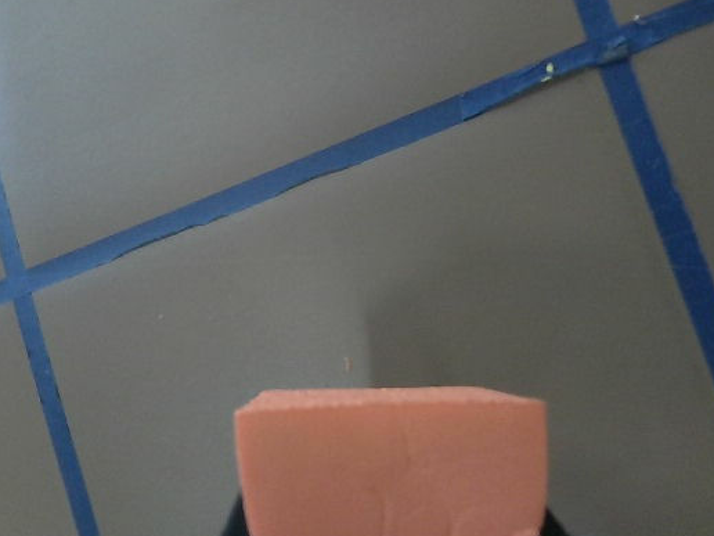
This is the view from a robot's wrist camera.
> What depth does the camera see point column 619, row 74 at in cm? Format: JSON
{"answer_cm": 21.2}
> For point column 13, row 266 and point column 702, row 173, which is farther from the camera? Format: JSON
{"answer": "point column 13, row 266"}
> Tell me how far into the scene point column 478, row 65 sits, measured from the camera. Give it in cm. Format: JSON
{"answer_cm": 22.3}
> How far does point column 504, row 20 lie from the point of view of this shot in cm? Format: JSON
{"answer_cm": 22.1}
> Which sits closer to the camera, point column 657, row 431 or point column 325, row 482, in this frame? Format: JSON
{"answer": "point column 325, row 482"}
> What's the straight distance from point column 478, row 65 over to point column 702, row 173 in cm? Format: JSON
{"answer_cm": 8.0}
